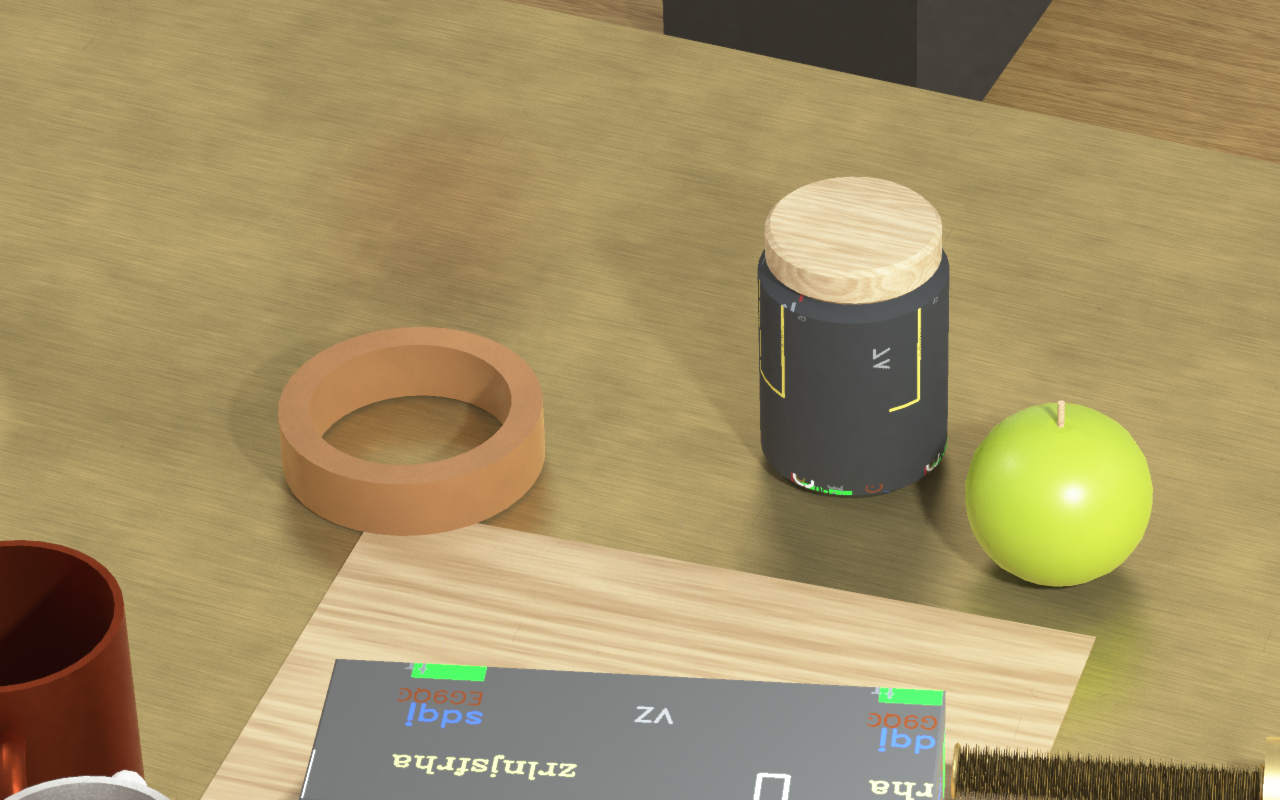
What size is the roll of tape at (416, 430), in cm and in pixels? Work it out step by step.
Physical size ≈ 9.8 cm
Edge pixels: (280, 437), (543, 424)
Apparent size = √((543 − 280)² + (437 − 424)²) = 263 px
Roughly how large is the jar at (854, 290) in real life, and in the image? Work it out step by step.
Physical size ≈ 11.8 cm
Edge pixels: (854, 177), (854, 497)
Apparent size = 497 − 177 = 320 px
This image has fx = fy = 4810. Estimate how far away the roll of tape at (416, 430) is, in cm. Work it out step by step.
Distance = focal length × physical size ÷ apparent size = 4810 × 9.8 ÷ 263 = 179.2 cm
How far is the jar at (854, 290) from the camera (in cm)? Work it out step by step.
Distance = focal length × physical size ÷ apparent size = 4810 × 11.8 ÷ 320 = 177.4 cm
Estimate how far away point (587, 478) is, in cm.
180.5
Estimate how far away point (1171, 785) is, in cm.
161.5
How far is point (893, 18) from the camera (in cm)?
331.0
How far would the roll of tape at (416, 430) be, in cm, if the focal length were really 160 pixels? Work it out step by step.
Distance = focal length × physical size ÷ apparent size = 160 × 9.8 ÷ 263 = 6.0 cm
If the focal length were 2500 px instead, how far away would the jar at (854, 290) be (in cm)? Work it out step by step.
Distance = focal length × physical size ÷ apparent size = 2500 × 11.8 ÷ 320 = 92.2 cm
